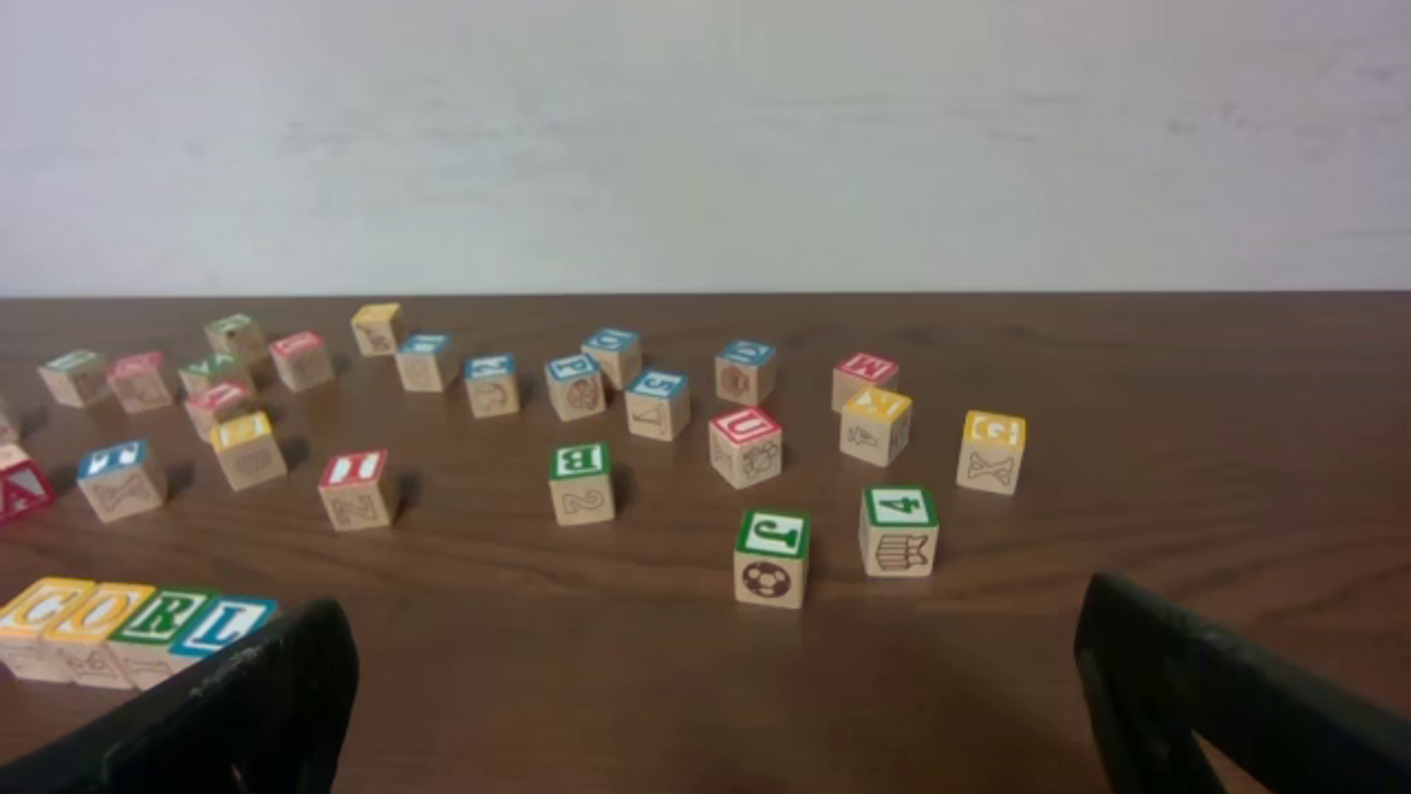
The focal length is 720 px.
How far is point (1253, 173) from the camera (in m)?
0.536
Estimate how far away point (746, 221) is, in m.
0.594
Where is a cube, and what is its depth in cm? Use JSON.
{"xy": [772, 548], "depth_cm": 30.9}
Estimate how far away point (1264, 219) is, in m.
0.552
